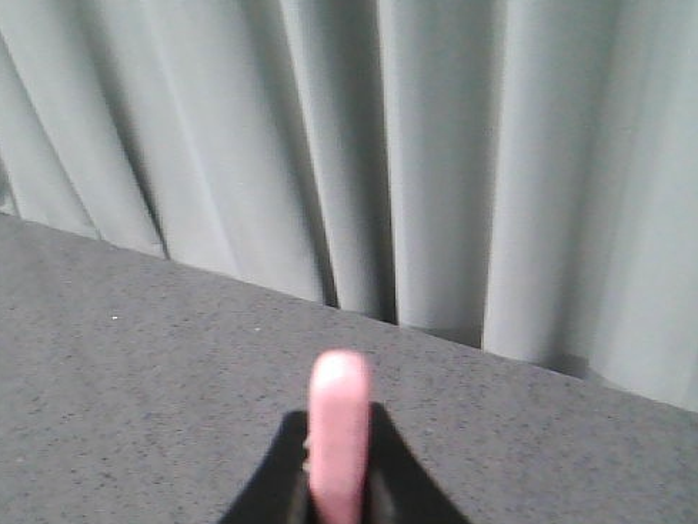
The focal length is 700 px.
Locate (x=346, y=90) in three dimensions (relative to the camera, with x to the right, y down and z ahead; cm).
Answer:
(-0.2, -13.3, 54.9)

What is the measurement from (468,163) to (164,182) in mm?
316

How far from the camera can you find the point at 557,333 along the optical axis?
605 millimetres

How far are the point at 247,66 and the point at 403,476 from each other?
0.51 m

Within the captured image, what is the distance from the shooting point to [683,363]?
1.763 ft

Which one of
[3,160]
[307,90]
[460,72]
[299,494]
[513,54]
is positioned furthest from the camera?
[3,160]

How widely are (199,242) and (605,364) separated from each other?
1.334ft

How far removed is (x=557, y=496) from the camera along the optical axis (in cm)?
50.2

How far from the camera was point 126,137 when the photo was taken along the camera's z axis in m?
0.70

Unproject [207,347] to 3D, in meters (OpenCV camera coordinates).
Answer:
(-0.131, 0.079, 0.647)

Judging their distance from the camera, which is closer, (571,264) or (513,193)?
(513,193)

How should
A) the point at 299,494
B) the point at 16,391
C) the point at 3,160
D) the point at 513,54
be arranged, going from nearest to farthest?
the point at 299,494 → the point at 513,54 → the point at 16,391 → the point at 3,160

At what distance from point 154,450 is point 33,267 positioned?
1.049 feet

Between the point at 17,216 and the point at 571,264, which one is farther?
the point at 17,216

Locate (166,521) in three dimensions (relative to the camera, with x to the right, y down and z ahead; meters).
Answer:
(-0.132, 0.188, 0.505)

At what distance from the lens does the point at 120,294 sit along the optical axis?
0.72 metres

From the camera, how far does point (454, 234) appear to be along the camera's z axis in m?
0.60

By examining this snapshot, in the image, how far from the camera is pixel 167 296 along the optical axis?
28.04 inches

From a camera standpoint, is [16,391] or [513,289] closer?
[513,289]

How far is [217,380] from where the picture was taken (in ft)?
2.01

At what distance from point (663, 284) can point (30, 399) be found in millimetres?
524

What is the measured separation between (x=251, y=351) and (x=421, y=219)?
19.7cm

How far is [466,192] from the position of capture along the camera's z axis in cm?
57.2
